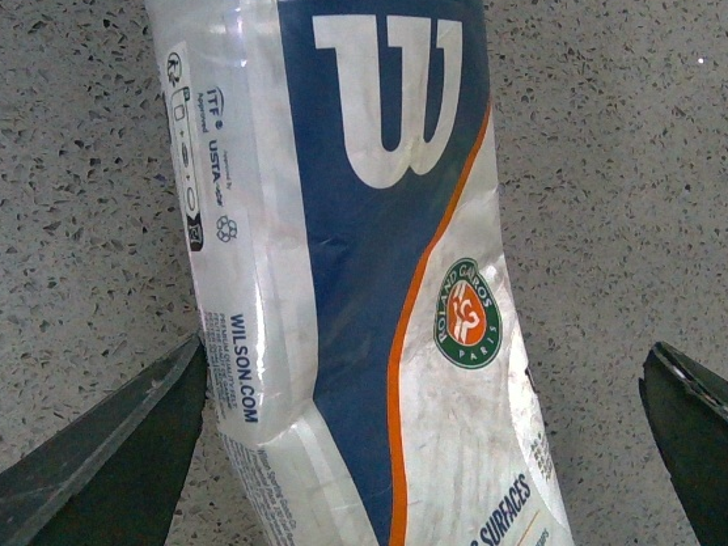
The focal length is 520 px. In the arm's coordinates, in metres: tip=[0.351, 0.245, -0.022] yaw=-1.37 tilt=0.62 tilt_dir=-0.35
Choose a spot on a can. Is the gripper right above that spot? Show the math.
Can: at (322, 42)
Going straight down, the gripper lands at: (409, 352)
Error right in the image ≈ -0.022 m
Error up in the image ≈ 0.054 m
Image right, in the arm's axes = (cos(yaw), sin(yaw)) = (cos(-1.37), sin(-1.37)) = (0.199, -0.980)
Image up, in the arm's axes = (-sin(yaw), cos(yaw)) = (0.980, 0.199)
Move = error right × image right + error up × image up = -0.022 × (0.199, -0.980) + 0.054 × (0.980, 0.199) = (0.049, 0.032) m
New position = tip + move = (0.351, 0.245) + (0.049, 0.032) = (0.400, 0.277) m
Distance to move = √(0.049² + 0.032²) = 0.059 m
Lined up (within 0.02 m)? 0.059 ≥ 0.02, so no
